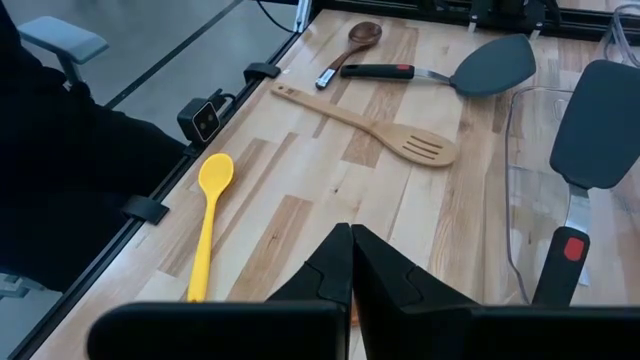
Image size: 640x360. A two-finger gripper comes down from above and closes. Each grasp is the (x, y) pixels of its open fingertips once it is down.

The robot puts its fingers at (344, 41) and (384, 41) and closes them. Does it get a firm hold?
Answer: Yes

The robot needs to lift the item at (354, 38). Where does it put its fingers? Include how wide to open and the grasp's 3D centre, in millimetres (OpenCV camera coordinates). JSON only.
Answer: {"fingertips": [[343, 36], [379, 47]], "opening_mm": 76, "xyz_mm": [75, -255, 597]}

